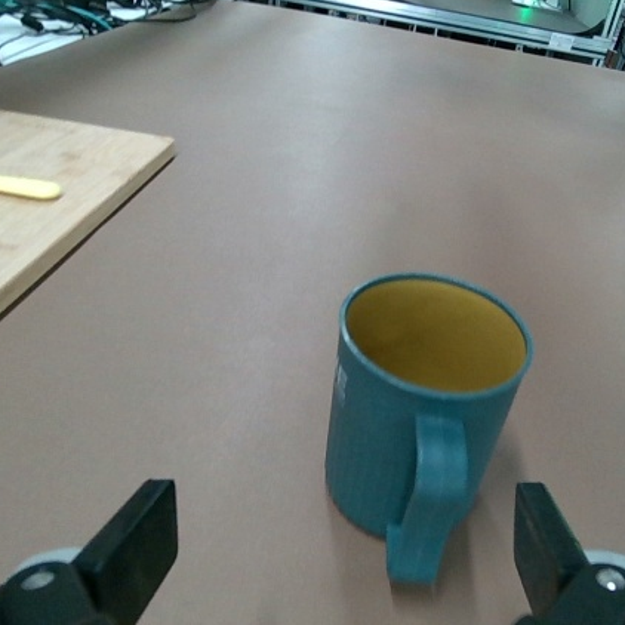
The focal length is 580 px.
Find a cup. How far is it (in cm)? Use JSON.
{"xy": [433, 357], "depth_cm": 28.3}
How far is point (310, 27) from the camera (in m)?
1.296
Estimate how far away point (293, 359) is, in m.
0.345
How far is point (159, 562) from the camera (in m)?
0.139
